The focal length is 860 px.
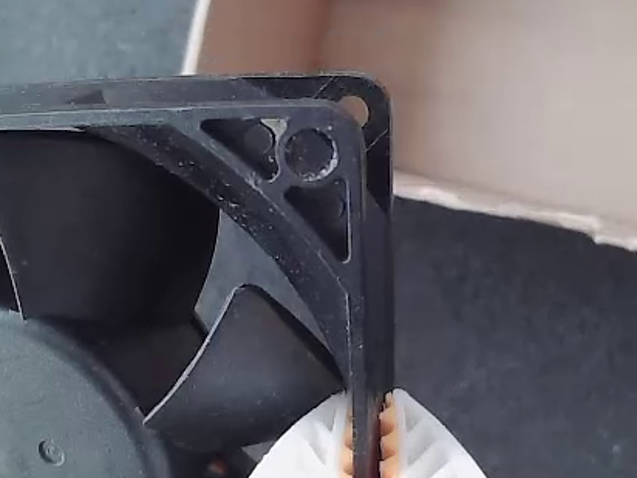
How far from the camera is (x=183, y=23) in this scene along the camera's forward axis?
0.408m

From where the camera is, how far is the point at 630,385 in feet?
1.042

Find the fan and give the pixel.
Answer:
(88,350)

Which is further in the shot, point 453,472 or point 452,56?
point 452,56

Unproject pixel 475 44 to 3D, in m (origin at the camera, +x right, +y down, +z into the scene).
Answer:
(0.064, -0.081, 0.341)

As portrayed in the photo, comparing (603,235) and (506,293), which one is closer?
(603,235)

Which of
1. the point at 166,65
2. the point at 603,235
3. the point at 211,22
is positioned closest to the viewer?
the point at 603,235

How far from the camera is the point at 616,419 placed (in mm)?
320

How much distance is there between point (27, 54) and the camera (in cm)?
45.9

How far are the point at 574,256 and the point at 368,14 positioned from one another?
0.446 ft

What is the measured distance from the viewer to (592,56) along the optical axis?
31.9 cm

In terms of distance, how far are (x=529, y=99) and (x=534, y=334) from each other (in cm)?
9.5

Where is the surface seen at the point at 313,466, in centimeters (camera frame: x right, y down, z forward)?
(-0.1, 3.3, 12.1)

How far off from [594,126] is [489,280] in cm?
7.7

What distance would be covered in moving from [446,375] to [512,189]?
0.083 m

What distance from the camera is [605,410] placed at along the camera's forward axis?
1.056 feet

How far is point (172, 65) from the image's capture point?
16.14 inches

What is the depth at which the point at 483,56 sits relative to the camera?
33.9 cm
